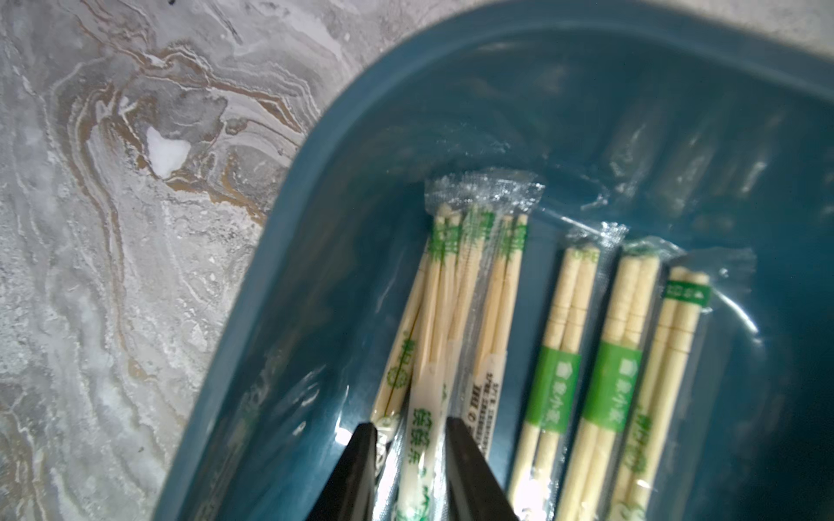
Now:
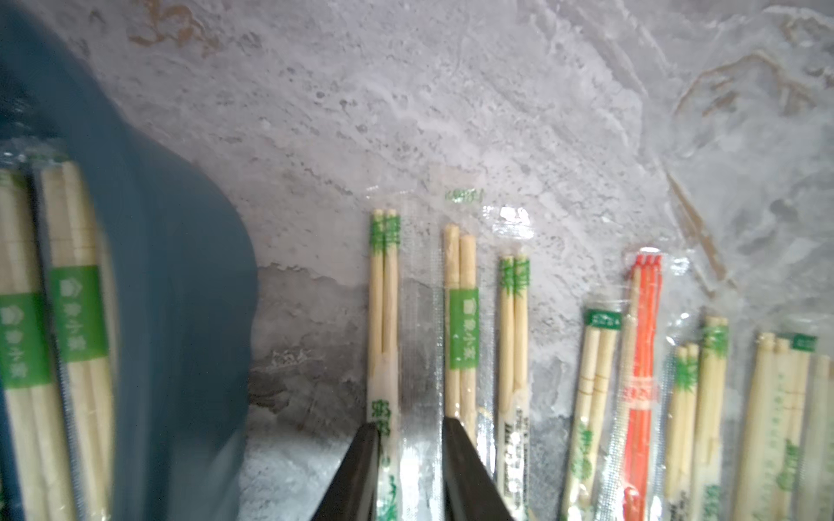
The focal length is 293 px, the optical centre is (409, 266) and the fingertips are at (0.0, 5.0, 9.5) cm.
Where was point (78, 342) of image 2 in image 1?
[618, 416]
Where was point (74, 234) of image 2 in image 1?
[633, 319]
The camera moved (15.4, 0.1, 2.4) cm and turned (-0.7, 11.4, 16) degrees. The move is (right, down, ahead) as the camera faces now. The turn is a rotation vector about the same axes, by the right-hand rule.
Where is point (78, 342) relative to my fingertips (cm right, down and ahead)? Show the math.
Same point in image 1: (618, 416)
Lens distortion: small
Corrected for the turn = (618, 416) rotated by (0.7, -11.4, -16) degrees = (567, 346)
Disparity in x = 567 - 78 = 489 px
Pixels from centre = 567 - 409 = 158 px
Depth = (focal length * move right - pixels from centre * move ahead) / disparity = (293 * 15.4 - 158 * 2.4) / 489 = (4512.2 - 379.2) / 489 = 4133 / 489 = 8.5 cm
Right of the camera = (x - centre x) * depth / focal length = (78 - 409) * 8.5 / 293 = -9.6 cm
Down from the camera = (y - centre y) * depth / focal length = (342 - 266) * 8.5 / 293 = 2.2 cm
Offset = (right, down, depth) - fingertips = (-9.6, 2.2, 8.5) - (0.0, 5.0, 9.5) = (-9.6, -2.8, -1.0) cm
Would the fingertips close on that exact spot? no
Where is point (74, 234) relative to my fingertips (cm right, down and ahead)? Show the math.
Same point in image 1: (633, 319)
Lens distortion: small
Corrected for the turn = (633, 319) rotated by (0.7, -11.4, -16) degrees = (557, 261)
Disparity in x = 557 - 74 = 483 px
Pixels from centre = 557 - 409 = 148 px
Depth = (focal length * move right - pixels from centre * move ahead) / disparity = (293 * 15.4 - 148 * 2.4) / 483 = (4512.2 - 355.2) / 483 = 4157 / 483 = 8.6 cm
Right of the camera = (x - centre x) * depth / focal length = (74 - 409) * 8.6 / 293 = -9.8 cm
Down from the camera = (y - centre y) * depth / focal length = (234 - 266) * 8.6 / 293 = -0.9 cm
Offset = (right, down, depth) - fingertips = (-9.8, -0.9, 8.6) - (0.0, 5.0, 9.5) = (-9.8, -5.9, -0.9) cm
Would the fingertips close on that exact spot? no
